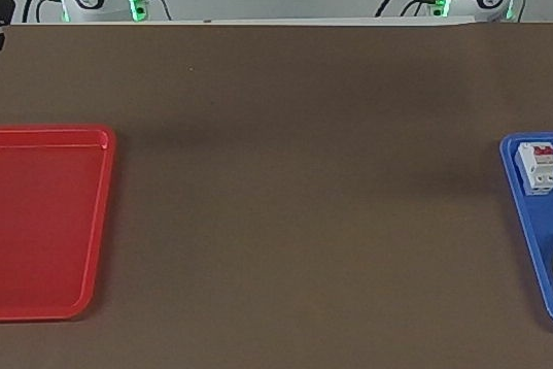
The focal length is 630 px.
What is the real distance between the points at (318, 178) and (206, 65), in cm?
32.3
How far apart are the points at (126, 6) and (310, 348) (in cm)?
83.1
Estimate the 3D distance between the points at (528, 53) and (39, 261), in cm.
93.9
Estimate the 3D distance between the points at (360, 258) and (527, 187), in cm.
29.6
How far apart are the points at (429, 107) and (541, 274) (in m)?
0.355
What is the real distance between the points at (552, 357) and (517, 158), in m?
0.317
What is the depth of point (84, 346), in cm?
87.0
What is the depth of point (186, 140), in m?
1.079
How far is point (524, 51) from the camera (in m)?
1.212
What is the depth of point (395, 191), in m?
1.029
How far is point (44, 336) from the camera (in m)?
0.878
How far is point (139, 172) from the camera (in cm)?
104.3
